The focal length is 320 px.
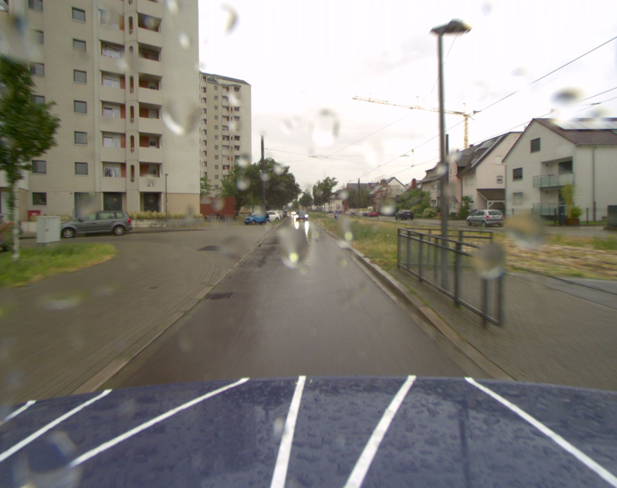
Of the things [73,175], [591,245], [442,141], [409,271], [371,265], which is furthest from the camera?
[73,175]

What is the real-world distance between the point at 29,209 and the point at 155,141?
11.4 metres

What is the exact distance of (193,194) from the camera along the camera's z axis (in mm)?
32356

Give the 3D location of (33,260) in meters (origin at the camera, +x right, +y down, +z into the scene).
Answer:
(-8.54, 0.50, 9.98)

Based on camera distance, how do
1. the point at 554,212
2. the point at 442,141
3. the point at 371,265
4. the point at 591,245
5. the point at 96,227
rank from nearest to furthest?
the point at 442,141 < the point at 371,265 < the point at 591,245 < the point at 96,227 < the point at 554,212

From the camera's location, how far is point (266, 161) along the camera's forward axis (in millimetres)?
48994

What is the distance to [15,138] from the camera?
7.37 m

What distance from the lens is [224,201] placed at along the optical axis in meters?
54.8

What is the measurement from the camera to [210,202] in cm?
5375

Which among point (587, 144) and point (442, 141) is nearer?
point (442, 141)

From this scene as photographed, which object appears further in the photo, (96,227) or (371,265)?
(96,227)

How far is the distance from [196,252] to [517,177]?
129 ft

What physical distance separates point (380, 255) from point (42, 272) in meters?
8.85

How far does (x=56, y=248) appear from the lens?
1130 cm

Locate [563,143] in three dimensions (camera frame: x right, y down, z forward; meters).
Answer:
(24.48, -9.72, 30.91)

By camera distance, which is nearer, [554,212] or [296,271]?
[296,271]

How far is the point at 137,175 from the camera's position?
27.9 metres

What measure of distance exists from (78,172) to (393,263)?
29439 mm

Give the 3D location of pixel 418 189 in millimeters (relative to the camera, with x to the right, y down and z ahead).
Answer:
(21194, -10681, 62592)

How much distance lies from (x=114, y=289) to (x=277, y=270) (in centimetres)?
387

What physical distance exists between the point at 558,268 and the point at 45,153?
1376 cm

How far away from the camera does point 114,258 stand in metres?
10.6

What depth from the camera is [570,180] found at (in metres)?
26.1
